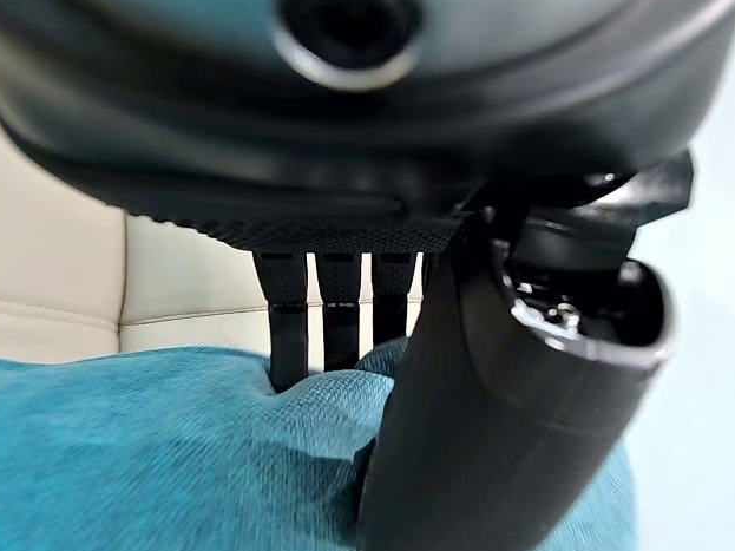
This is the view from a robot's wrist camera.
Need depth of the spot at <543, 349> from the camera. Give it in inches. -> The depth is 2.2 in.
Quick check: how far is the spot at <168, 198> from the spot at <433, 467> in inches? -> Approximately 3.0 in.
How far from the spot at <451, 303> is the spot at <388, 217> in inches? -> roughly 0.8 in
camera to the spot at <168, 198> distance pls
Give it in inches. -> The depth is 2.6 in.
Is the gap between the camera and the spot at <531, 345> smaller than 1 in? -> no
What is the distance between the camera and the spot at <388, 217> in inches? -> 2.8 in or so.
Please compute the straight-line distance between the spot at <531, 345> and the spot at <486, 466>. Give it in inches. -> It's about 1.2 in.
